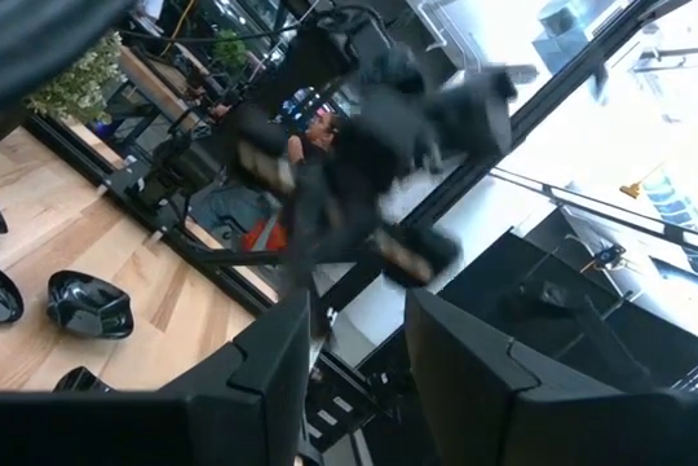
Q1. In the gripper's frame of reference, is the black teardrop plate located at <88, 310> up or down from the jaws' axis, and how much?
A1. A correction of 147 mm down.

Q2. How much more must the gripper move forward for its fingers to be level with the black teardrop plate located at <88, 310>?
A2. The black teardrop plate located at <88, 310> is 255 mm ahead.

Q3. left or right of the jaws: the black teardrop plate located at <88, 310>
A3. Left, as far as I can tell.

